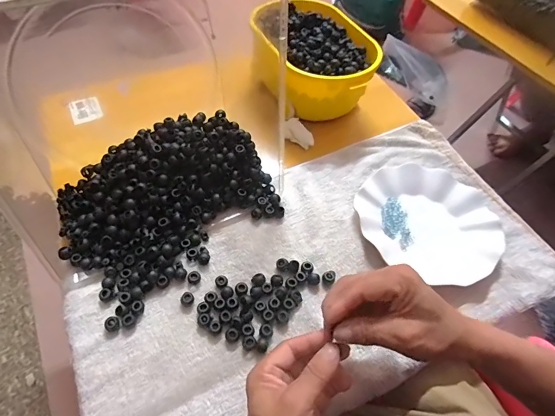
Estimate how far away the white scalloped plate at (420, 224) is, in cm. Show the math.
Edge pixels: (360, 224), (501, 224)
Actual span ≈ 19.6 cm
Span in pixels = 501 - 360 = 141 px
Focal length ≈ 370 px
Depth = focal length × actual span / span in pixels = 370 × 19.6 / 141 = 51.4 cm
